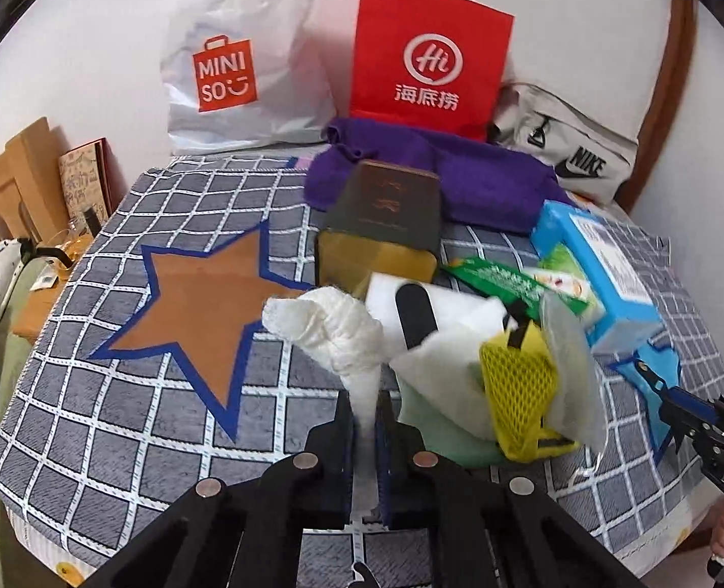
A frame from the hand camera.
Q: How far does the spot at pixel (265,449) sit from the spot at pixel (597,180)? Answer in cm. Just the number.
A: 65.6
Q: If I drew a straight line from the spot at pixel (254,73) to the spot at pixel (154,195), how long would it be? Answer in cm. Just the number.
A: 19.0
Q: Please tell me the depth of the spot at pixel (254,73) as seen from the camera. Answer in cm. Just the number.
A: 29.3
